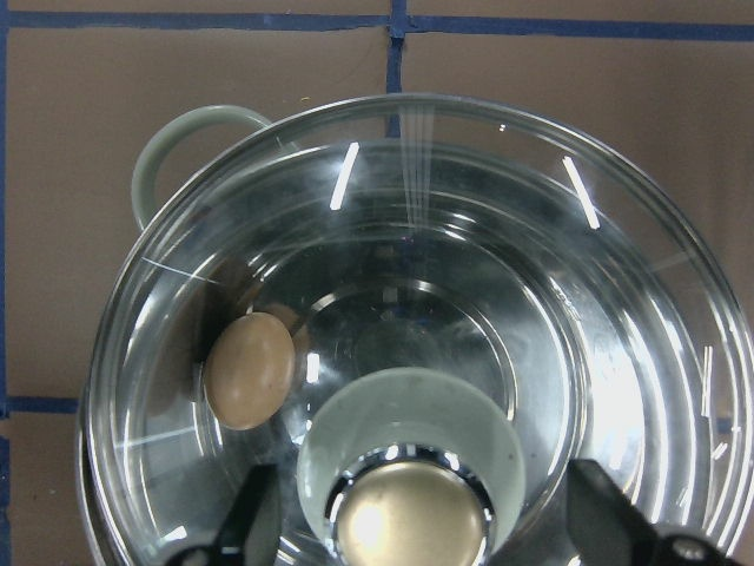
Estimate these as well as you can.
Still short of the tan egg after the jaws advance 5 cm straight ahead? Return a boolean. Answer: true
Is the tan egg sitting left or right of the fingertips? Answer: left
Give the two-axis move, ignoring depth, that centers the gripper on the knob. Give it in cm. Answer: 0.4 cm left and 0.6 cm down
